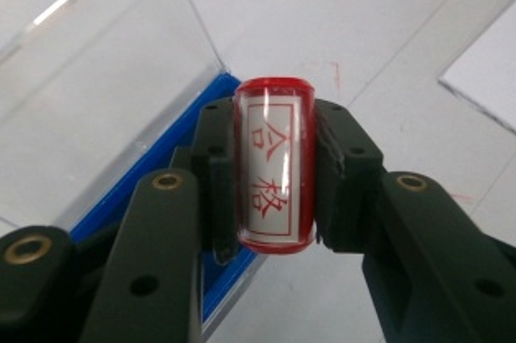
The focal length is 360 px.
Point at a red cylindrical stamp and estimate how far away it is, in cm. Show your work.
Position in the image: (272, 101)
Edge pixels: (274, 78), (274, 253)
Span in the image = 253 - 78 = 175 px
True span ≈ 4.7 cm
Depth = focal length · true span / span in the image = 360 · 4.7 / 175 = 9.7 cm
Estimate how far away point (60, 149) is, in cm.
21.7
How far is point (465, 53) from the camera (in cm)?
22.8
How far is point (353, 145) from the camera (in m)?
0.09
